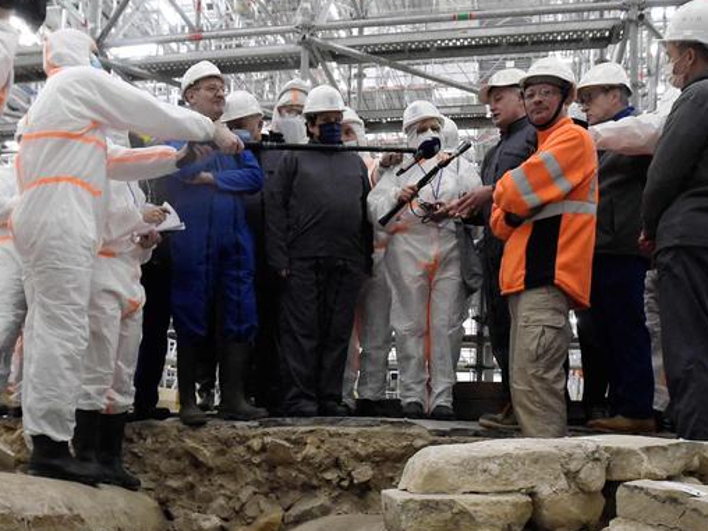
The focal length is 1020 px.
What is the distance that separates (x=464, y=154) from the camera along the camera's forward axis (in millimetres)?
6688

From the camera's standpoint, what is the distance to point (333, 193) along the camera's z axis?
19.4ft

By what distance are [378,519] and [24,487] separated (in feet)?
5.81

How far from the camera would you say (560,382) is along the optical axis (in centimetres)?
460

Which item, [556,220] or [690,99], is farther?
[556,220]

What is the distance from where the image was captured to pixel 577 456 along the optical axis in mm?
3159

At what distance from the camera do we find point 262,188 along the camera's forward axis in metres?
5.96

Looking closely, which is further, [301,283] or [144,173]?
[301,283]

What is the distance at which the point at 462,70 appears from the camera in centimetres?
1812

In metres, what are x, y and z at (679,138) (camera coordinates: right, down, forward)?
(1.25, -0.48, 3.97)

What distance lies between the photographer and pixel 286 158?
19.9 feet

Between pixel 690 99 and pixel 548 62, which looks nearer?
pixel 690 99

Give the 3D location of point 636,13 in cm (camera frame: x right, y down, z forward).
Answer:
(209, -187, 769)

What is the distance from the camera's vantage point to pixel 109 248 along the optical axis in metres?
4.87

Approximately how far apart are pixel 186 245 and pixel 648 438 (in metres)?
2.97

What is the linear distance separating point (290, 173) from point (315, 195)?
237 mm

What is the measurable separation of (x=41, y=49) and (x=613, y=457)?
7598 millimetres

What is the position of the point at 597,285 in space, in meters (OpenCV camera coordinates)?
(1.20, 0.10, 5.07)

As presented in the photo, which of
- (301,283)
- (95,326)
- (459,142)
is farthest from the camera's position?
(459,142)

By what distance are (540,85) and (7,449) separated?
3.27 metres

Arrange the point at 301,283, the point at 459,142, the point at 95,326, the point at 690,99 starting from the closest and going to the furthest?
the point at 690,99 < the point at 95,326 < the point at 301,283 < the point at 459,142

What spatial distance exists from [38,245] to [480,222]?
2.61 metres

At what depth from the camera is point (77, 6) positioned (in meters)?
12.6
